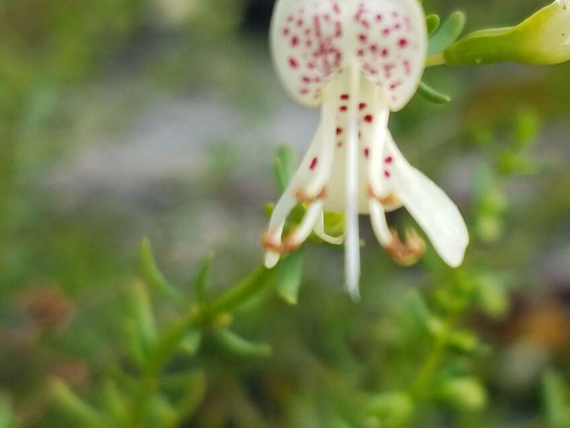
how big is the white stamen filament at pixel <352, 186> lengthwise
In m, please.
0.011 meters.
Report the point-to-point distance between the curved white petal at pixel <348, 36> and the white stamen filament at pixel <352, 186>. In m, please.
0.007 meters.
What is the depth value of the white flower with purple spots at pixel <353, 133> (m)?
0.081 meters.
